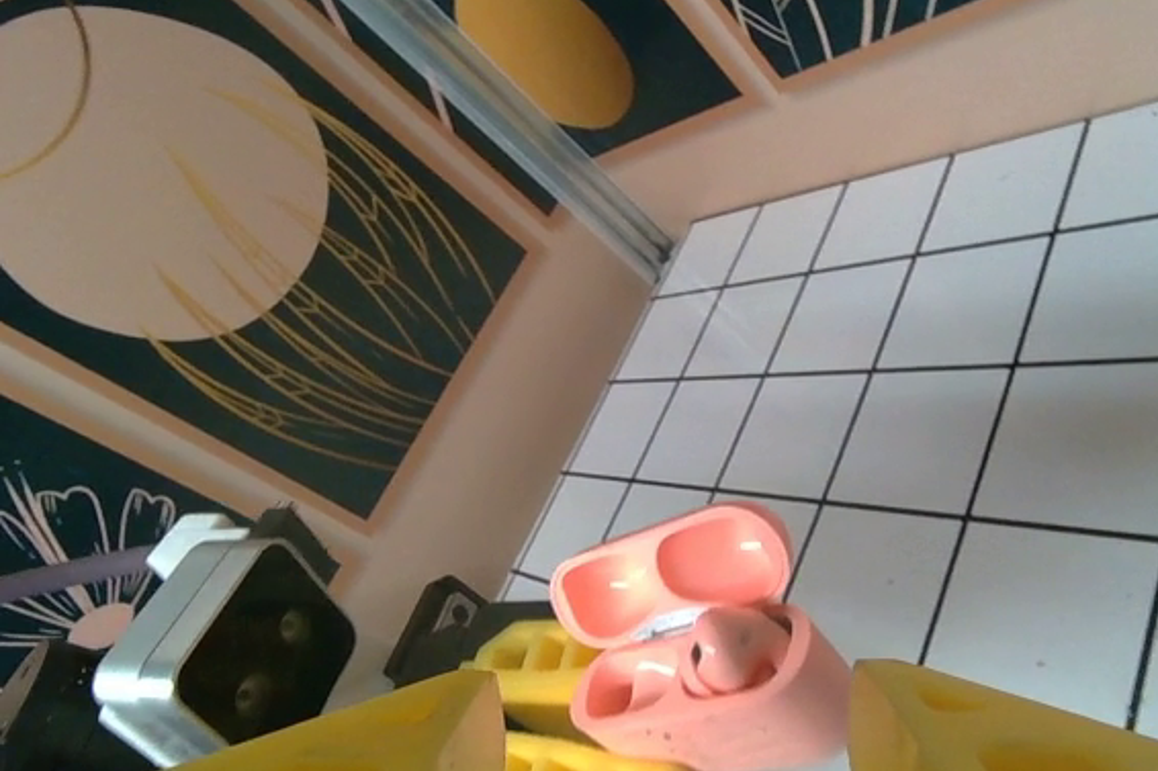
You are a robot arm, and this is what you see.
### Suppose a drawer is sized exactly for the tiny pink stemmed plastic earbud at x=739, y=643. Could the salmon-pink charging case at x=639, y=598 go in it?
no

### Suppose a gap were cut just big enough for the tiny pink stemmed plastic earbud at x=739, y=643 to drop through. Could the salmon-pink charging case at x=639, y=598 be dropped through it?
no

